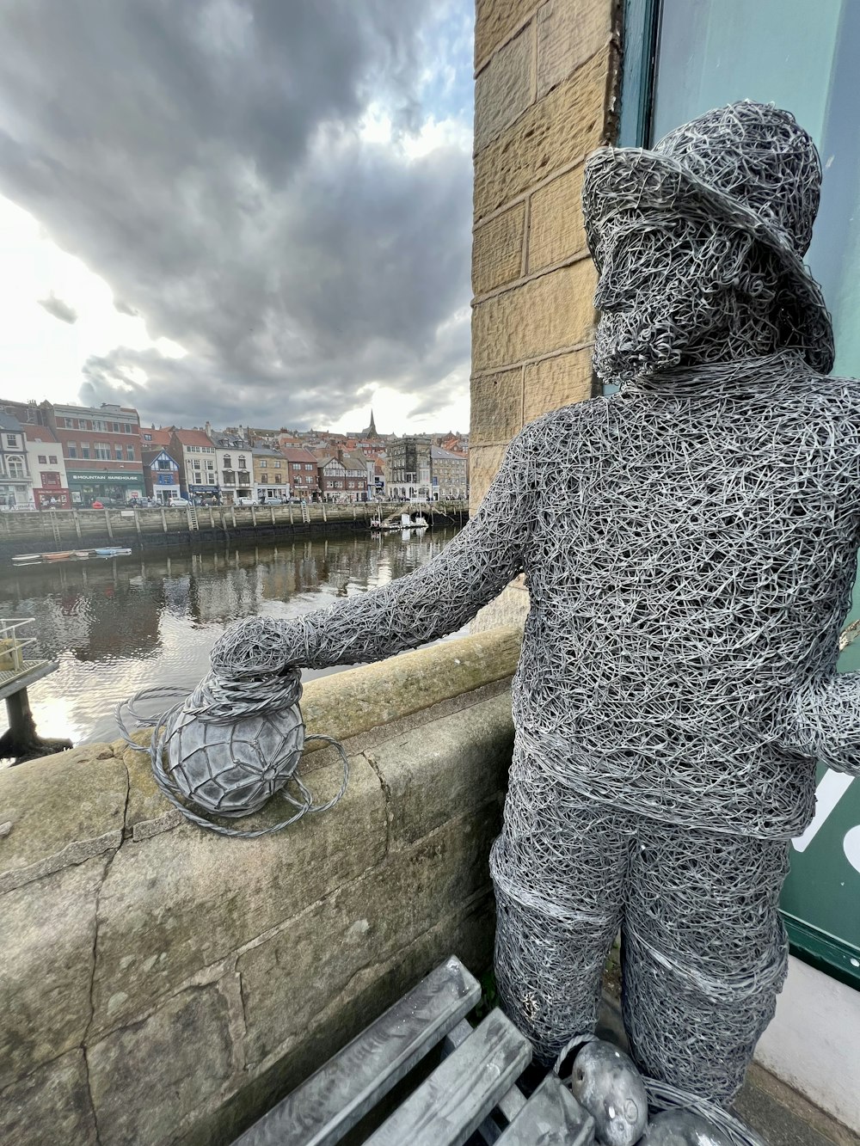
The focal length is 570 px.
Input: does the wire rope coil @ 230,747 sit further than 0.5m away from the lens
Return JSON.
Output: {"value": true}
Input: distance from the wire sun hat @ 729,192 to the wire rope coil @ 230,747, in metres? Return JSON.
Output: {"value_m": 0.999}
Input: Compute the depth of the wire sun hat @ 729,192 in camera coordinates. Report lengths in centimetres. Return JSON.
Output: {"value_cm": 70.9}
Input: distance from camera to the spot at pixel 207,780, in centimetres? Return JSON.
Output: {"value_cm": 84.6}
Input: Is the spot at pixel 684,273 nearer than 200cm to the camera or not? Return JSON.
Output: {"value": true}
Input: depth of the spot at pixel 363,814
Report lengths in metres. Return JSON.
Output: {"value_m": 1.011}
